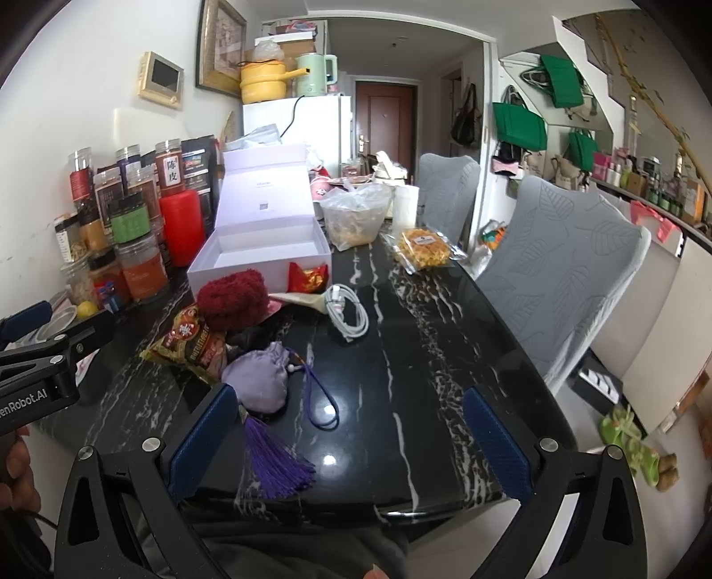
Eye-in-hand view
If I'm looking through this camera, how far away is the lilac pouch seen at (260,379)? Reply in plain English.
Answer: It's roughly 23.0 cm from the lens.
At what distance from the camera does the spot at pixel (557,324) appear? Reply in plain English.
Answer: 44.3 cm.
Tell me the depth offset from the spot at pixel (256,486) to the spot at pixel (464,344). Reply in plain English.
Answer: It's 14.2 cm deeper.
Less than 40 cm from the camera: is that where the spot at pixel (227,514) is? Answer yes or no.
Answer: Yes
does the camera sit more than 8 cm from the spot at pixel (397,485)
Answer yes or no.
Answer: Yes
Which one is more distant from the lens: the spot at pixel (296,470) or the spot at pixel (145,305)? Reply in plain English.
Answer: That's the spot at pixel (145,305).
